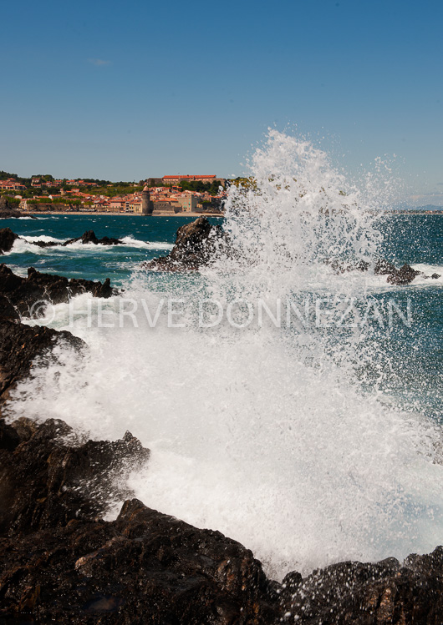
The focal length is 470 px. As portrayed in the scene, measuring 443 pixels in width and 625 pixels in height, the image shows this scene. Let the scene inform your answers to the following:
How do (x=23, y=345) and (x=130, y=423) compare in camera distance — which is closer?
(x=130, y=423)

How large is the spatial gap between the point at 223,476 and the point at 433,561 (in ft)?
8.78

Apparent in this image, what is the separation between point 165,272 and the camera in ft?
82.8

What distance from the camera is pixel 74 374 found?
8734 mm

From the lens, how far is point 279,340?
37.5 ft

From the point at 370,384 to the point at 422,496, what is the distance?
428cm

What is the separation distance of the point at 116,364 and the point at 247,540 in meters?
5.22

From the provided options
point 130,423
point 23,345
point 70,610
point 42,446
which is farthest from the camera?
point 23,345

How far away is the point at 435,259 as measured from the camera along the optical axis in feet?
121

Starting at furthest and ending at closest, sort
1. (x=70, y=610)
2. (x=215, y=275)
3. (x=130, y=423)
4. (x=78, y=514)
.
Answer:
(x=215, y=275) > (x=130, y=423) > (x=78, y=514) > (x=70, y=610)

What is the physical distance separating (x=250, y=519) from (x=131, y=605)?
2.04 metres

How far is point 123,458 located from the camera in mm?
6355

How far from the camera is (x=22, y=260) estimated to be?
29.8m

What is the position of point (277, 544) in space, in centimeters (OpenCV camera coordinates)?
(59, 248, 499)

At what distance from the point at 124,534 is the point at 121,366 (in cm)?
506

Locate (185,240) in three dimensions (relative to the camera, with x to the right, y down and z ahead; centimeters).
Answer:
(-232, -459, 2983)

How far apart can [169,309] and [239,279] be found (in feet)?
11.7

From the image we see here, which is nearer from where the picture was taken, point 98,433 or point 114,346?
point 98,433

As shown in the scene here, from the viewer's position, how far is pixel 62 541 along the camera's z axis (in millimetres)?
4473

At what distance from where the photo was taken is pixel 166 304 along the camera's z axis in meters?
15.4

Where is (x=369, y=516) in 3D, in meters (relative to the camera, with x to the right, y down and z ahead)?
(1.76, 2.44, 5.57)

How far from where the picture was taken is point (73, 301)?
1580 cm

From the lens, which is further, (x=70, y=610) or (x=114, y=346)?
(x=114, y=346)
